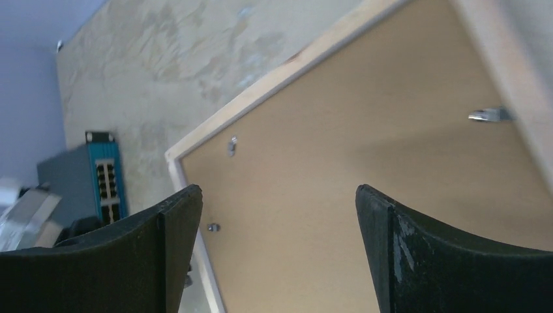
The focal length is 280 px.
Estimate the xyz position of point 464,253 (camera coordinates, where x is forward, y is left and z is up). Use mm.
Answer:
(63, -41, -21)

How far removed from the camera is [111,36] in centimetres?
45.3

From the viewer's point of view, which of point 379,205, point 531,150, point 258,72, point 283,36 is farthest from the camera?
point 258,72

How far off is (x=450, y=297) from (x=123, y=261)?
84 mm

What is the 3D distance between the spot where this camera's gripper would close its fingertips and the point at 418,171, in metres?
0.11

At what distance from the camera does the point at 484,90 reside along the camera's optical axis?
0.17 meters

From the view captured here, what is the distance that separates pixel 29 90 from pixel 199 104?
544 millimetres

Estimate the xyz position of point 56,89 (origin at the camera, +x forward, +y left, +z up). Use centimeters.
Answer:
(65.1, 52.5, 16.8)

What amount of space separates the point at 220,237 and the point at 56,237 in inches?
5.98

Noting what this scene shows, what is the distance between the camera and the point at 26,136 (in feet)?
1.97

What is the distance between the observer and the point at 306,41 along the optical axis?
0.797ft

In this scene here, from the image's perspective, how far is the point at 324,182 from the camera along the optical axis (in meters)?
0.24

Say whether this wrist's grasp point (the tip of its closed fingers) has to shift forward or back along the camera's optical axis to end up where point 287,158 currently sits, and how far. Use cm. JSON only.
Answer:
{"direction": "forward", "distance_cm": 10.7}

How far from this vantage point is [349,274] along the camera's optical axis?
0.768ft

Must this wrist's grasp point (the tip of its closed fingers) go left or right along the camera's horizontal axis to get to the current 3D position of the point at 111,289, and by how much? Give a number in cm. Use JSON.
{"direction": "left", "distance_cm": 4.1}

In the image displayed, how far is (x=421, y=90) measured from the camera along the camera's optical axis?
0.632ft

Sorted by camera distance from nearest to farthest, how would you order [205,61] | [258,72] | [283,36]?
[283,36] < [258,72] < [205,61]

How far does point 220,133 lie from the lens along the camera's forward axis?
0.996ft

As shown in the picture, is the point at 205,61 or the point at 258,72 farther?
the point at 205,61

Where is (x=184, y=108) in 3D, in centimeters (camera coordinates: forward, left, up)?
(35.1, 12.1, 6.6)

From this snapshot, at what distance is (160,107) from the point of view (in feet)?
1.26

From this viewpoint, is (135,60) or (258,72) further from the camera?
(135,60)

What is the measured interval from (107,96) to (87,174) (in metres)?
0.14

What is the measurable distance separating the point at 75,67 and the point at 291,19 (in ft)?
1.69

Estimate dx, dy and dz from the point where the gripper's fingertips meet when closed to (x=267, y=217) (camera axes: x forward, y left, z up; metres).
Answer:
(0.122, 0.012, -0.039)

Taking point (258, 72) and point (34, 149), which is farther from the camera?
point (34, 149)

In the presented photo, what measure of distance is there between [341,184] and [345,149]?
29 millimetres
